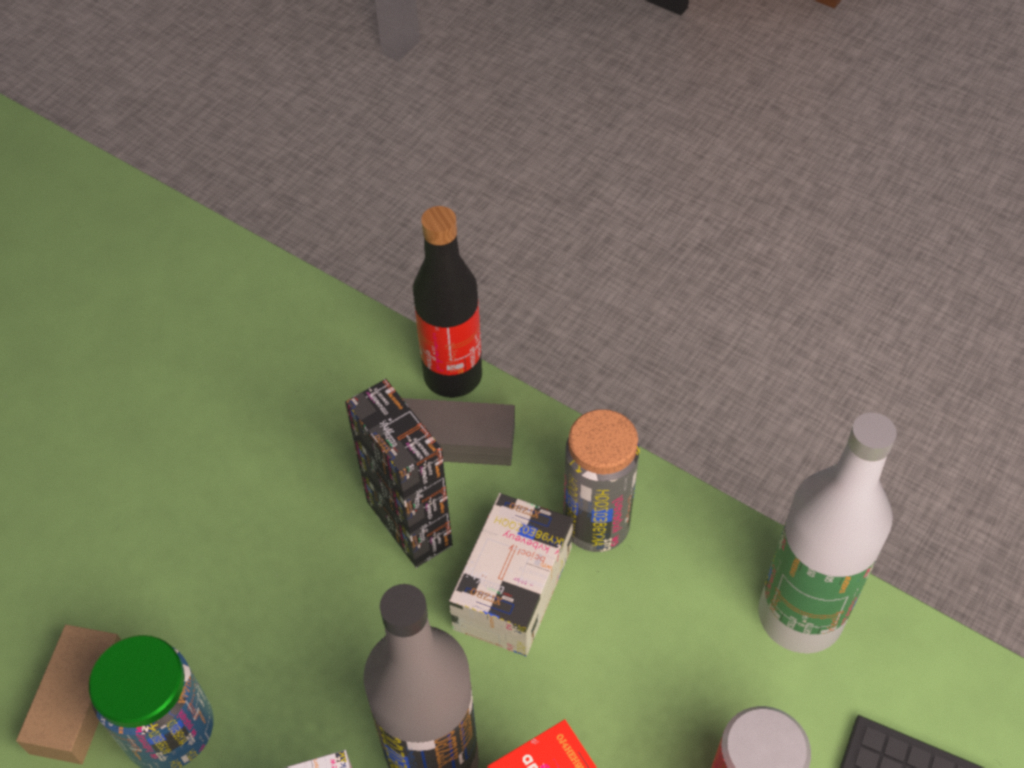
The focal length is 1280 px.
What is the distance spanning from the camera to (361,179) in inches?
99.22

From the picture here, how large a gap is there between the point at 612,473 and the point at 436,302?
0.761 ft

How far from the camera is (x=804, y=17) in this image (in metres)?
2.774

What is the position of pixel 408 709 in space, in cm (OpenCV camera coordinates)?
(-7.2, 22.6, 89.1)

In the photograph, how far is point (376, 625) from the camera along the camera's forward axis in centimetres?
114.3

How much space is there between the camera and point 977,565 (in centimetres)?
202.4

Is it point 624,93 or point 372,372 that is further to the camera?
point 624,93

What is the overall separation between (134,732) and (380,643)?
233 millimetres

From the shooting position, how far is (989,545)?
204.4 centimetres

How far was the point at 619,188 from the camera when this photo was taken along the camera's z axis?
2496 mm

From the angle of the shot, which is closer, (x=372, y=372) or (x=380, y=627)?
(x=380, y=627)

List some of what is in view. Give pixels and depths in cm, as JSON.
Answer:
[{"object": "box", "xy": [66, 698], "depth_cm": 107.3}, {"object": "bottle", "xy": [830, 543], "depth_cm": 96.7}]

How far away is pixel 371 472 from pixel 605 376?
1.155 meters

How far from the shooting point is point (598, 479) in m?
1.070

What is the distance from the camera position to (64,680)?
1.082m

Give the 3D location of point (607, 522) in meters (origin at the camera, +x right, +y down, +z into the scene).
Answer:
(0.084, 0.122, 1.130)

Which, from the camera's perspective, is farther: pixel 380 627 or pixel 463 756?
pixel 380 627

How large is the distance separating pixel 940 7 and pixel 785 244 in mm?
790
